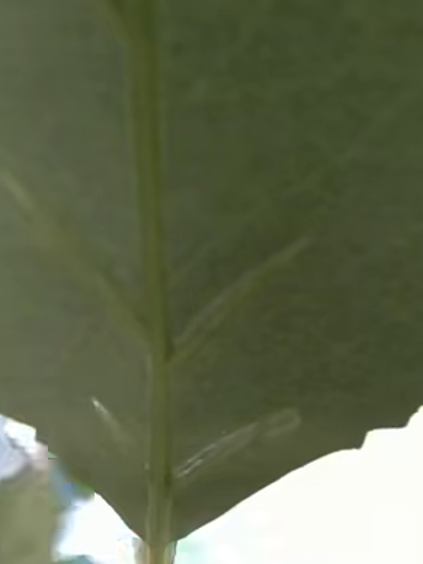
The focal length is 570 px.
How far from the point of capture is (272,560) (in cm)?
39.9

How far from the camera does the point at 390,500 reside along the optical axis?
0.414 metres

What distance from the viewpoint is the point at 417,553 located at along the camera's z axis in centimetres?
39.6

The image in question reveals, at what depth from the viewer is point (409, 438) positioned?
1.433 ft

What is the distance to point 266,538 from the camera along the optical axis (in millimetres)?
405

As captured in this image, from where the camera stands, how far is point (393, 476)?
0.423 metres

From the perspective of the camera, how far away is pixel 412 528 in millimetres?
404
